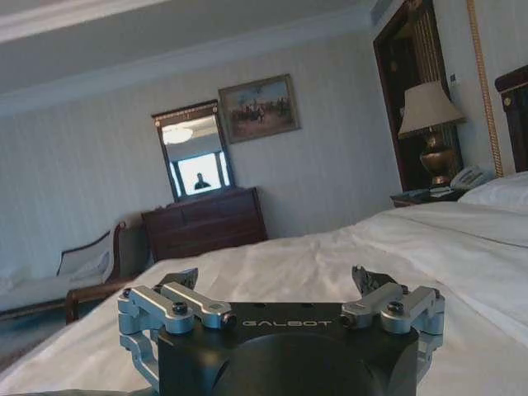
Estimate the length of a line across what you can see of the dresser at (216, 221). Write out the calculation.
True span ≈ 115.5 cm
Opposite edges: (147, 237), (261, 212)
Apparent span = √((261 - 147)² + (237 - 212)²) = 117 px
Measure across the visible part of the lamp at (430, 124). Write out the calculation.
True span ≈ 57.3 cm
Opposite edges: (423, 165), (438, 81)
Apparent span = √((438 - 423)² + (165 - 81)²) = 85 px
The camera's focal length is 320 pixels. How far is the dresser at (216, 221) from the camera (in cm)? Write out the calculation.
Depth = focal length · true span / apparent span = 320 · 115.5 / 117 = 315.9 cm
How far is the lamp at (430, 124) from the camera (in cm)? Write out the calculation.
Depth = focal length · true span / apparent span = 320 · 57.3 / 85 = 215.7 cm
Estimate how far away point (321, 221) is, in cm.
362.9
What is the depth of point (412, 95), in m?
2.235
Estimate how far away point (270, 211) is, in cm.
363.6
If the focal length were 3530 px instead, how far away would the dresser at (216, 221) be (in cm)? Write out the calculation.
Depth = focal length · true span / apparent span = 3530 · 115.5 / 117 = 3484.7 cm
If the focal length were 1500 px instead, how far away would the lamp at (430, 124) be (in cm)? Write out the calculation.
Depth = focal length · true span / apparent span = 1500 · 57.3 / 85 = 1011.2 cm
